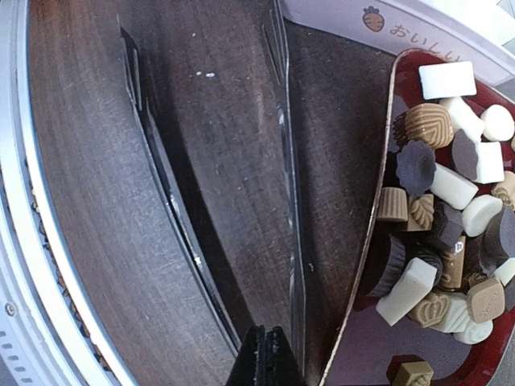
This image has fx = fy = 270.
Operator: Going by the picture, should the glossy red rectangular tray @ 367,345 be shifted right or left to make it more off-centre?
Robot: right
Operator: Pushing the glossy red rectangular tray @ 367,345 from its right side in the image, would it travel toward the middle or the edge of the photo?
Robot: the middle
